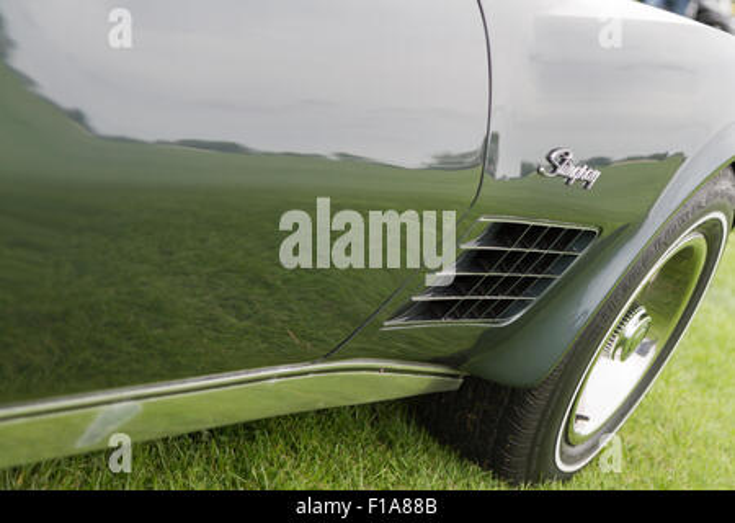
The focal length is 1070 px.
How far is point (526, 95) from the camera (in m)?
1.688
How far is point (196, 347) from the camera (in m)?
1.562
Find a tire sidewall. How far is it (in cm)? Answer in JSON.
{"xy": [601, 332], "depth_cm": 199.9}
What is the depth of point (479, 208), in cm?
169.1
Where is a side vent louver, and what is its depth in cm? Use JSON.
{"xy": [498, 273], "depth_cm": 179.7}
